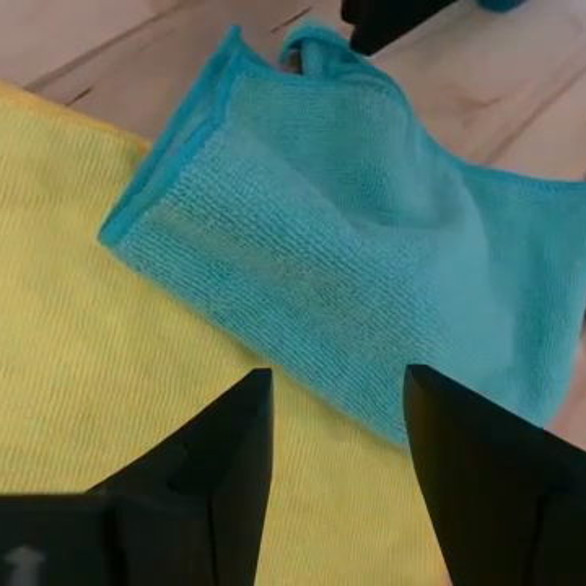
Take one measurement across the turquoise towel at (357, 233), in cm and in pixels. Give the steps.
Actual size: about 20.3 cm
Endpoints: (170, 126), (572, 357)
Apparent size = sqrt((572 - 170)^2 + (357 - 126)^2) = 464 px
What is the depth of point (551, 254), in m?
0.25
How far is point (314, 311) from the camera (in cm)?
20.0
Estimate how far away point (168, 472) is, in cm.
6.3
